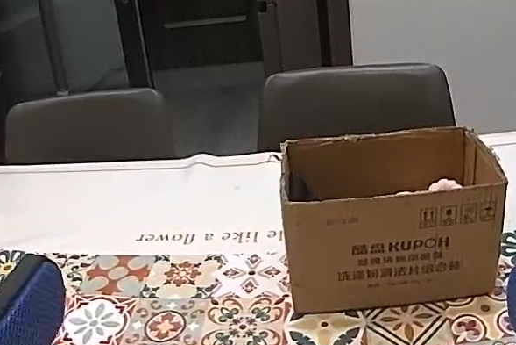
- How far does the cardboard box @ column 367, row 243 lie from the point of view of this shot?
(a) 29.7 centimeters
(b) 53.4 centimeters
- b
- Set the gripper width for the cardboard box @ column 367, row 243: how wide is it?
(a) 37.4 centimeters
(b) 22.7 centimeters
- b
